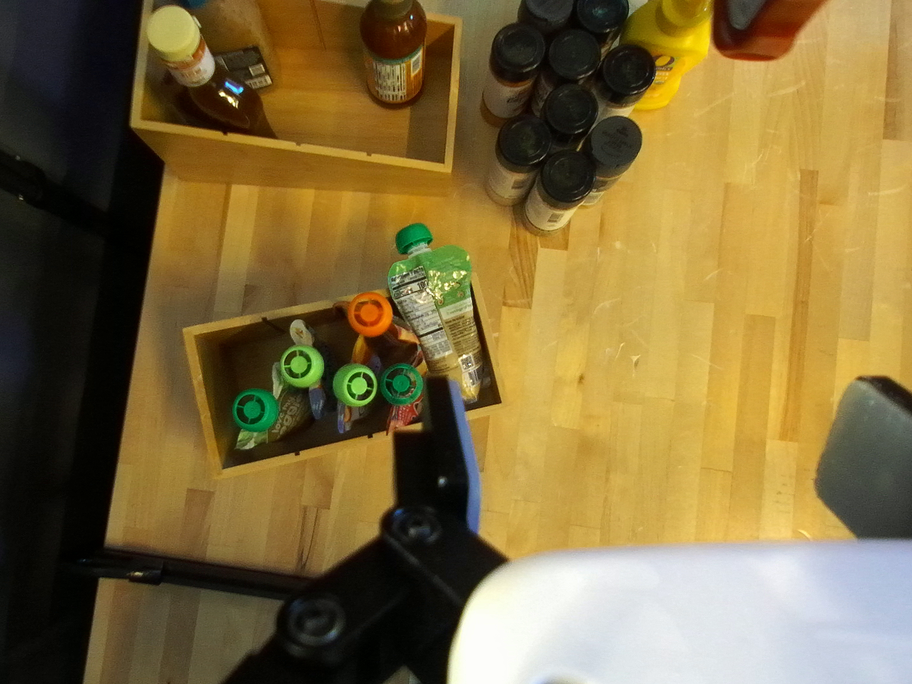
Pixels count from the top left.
A gripper closing on the black-capped spice jar seen at (571,114) needs an opening of about 0.044 metres.
From the yellow bottle seen at (671,52) to the black-capped spice jar seen at (571,114) it is 0.098 metres.
